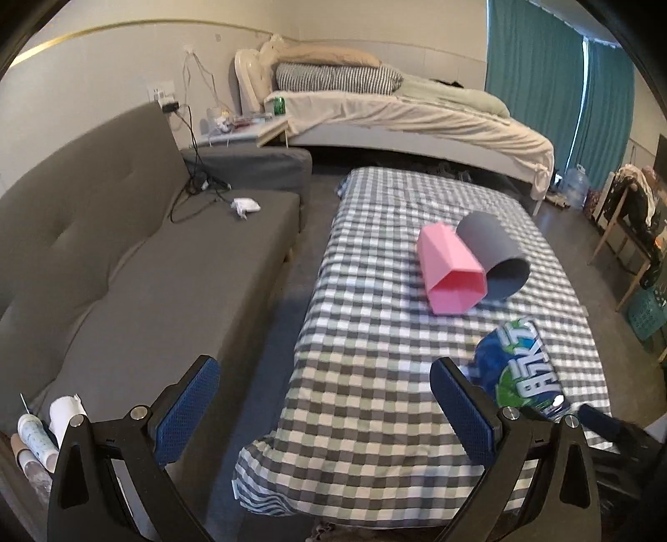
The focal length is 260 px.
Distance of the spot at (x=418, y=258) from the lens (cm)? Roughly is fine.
31 cm.
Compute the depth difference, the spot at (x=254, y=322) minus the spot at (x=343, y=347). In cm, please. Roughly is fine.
39 cm.
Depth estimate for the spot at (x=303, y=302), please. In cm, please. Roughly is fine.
90 cm.
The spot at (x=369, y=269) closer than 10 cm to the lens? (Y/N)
N.
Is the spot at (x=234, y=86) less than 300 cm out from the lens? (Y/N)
Y.
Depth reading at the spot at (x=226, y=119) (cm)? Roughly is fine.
103 cm.
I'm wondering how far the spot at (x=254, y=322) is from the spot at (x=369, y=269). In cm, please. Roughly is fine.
41 cm.
